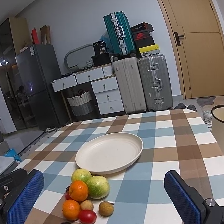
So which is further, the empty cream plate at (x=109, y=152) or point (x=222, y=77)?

point (x=222, y=77)

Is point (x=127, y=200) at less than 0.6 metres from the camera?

yes

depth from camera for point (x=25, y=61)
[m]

2.01

